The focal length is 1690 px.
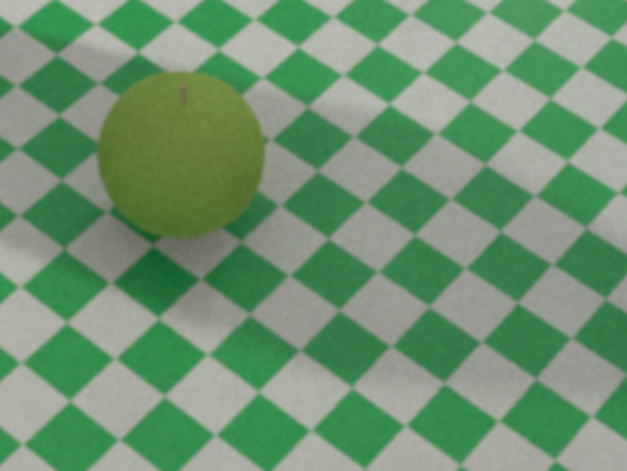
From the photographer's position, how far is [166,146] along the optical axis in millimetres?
653

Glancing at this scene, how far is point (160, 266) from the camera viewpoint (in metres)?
0.690

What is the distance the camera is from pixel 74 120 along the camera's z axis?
733 mm

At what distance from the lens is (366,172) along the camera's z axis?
73.0cm

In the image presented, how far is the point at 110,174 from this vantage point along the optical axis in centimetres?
66.6
